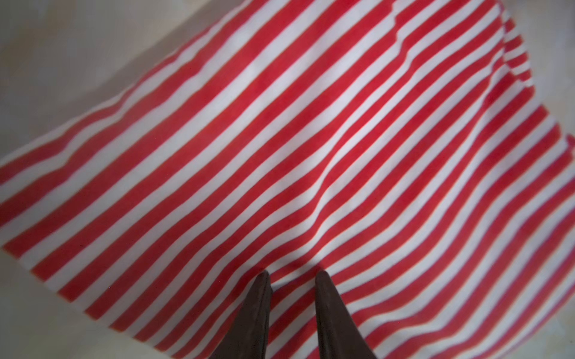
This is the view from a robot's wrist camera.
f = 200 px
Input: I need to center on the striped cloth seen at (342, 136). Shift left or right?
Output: Right.
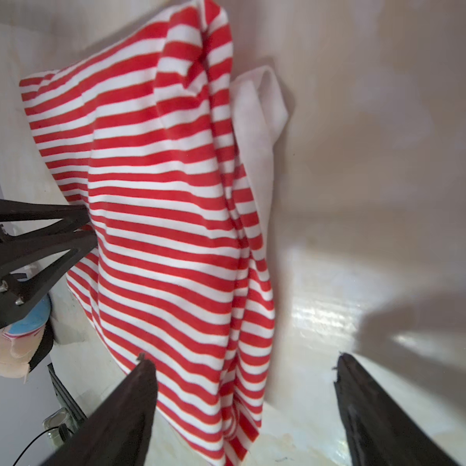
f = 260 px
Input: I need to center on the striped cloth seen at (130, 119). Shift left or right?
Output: Left.
